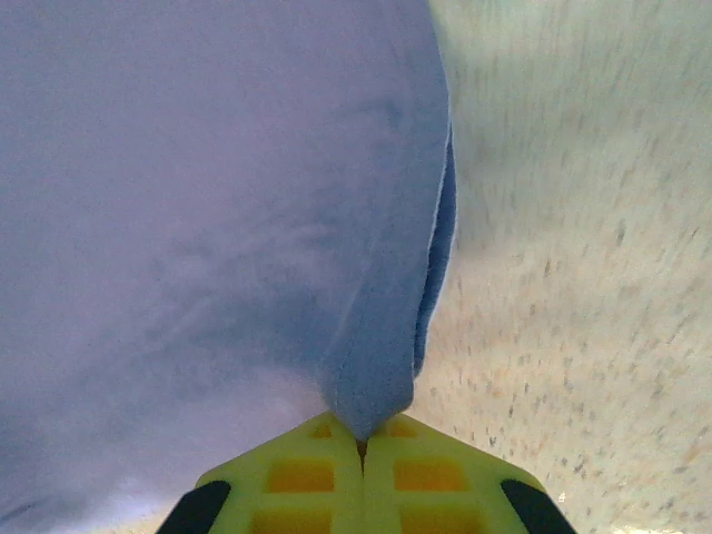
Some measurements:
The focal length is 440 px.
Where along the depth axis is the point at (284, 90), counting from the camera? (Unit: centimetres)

Roughly 24.6 cm from the viewpoint.

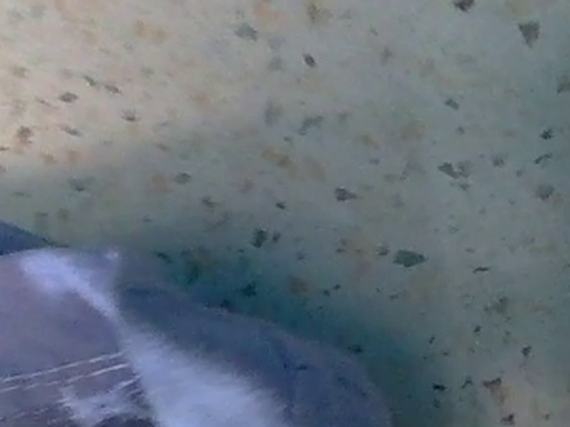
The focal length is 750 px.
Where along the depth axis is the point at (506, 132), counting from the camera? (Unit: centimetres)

Roughly 9.0 cm from the viewpoint.

